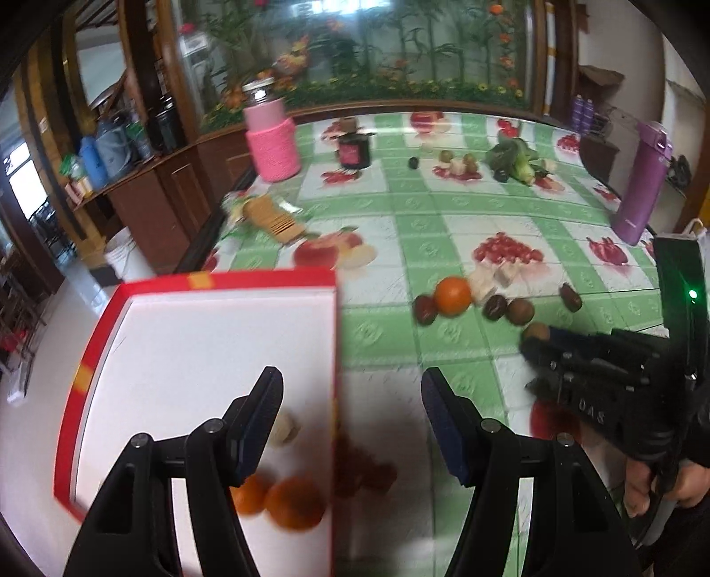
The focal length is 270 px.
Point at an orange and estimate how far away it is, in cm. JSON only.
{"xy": [452, 293], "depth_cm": 20.4}
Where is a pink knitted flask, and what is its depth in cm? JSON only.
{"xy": [270, 129], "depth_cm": 35.6}
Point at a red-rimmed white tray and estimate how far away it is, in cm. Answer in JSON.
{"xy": [173, 347], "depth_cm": 21.0}
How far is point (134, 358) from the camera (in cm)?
20.1
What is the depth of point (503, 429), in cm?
6.7
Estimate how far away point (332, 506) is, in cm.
13.0
